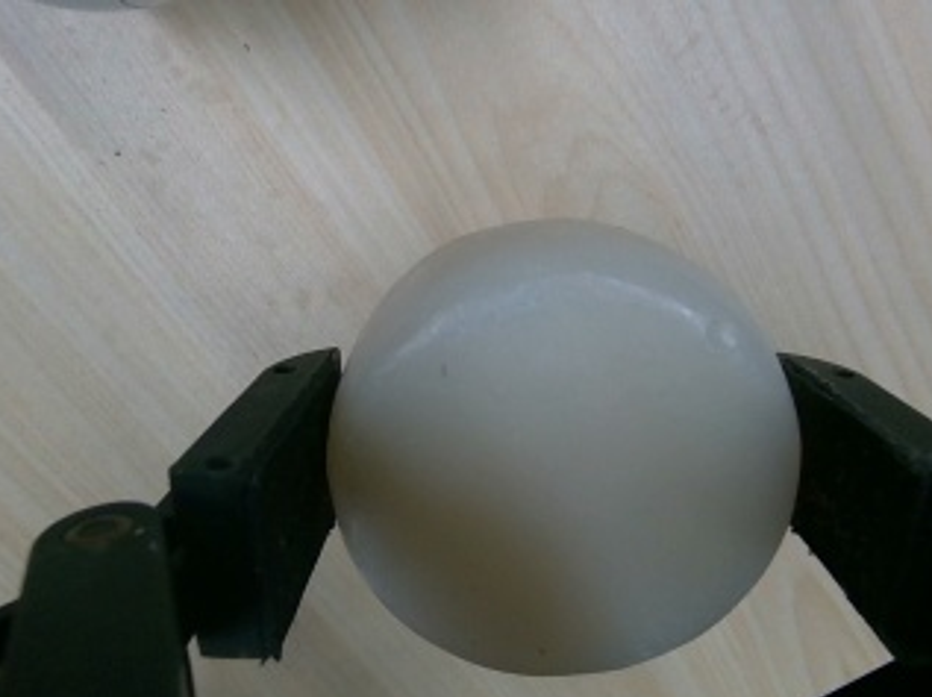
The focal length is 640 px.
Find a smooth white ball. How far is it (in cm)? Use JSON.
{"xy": [565, 422], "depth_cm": 7.8}
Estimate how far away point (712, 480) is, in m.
0.081
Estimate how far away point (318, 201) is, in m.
0.171
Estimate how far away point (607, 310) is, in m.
0.075
